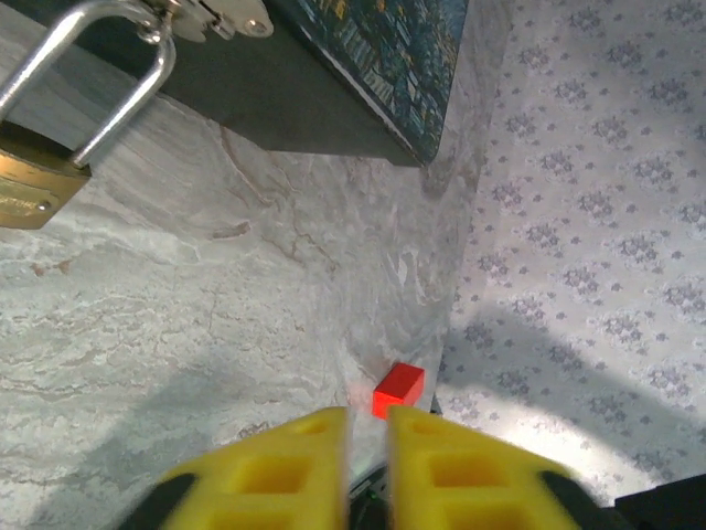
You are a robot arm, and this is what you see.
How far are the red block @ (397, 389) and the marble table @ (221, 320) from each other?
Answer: 0.25 m
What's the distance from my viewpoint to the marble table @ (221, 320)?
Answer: 0.21 m
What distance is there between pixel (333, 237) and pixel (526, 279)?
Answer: 0.47 m
